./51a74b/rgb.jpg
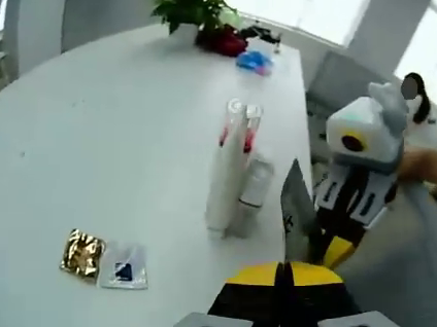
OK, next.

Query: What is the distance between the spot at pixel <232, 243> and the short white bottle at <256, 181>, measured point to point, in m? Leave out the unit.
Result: 0.113
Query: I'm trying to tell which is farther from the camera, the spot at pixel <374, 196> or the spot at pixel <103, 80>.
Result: spot at pixel <103, 80>
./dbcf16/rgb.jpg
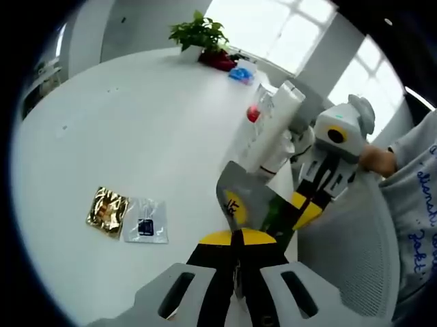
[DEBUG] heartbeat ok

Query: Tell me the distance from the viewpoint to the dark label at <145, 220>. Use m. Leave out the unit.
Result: 0.161
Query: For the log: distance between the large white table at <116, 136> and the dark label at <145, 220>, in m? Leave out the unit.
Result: 0.188
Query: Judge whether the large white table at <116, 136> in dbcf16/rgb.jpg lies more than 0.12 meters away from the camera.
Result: yep
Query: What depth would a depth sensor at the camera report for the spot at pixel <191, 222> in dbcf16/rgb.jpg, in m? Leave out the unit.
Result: 0.185
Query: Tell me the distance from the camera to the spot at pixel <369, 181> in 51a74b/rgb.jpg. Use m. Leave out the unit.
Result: 0.182
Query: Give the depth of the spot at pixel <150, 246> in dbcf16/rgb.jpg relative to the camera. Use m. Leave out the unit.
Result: 0.144
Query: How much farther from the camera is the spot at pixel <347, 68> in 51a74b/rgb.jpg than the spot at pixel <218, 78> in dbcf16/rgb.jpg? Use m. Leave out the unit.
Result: 0.494
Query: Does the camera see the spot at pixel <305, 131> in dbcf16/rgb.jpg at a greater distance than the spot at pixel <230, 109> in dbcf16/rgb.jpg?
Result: yep
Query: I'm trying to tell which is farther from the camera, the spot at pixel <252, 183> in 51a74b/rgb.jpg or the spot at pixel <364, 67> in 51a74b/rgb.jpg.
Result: spot at pixel <364, 67> in 51a74b/rgb.jpg
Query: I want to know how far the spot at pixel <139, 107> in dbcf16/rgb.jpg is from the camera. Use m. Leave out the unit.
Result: 0.295
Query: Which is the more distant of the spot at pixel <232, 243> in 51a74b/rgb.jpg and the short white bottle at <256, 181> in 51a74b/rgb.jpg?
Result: spot at pixel <232, 243> in 51a74b/rgb.jpg
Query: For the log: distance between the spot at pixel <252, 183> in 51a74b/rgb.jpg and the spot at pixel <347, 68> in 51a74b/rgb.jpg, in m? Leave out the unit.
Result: 1.348
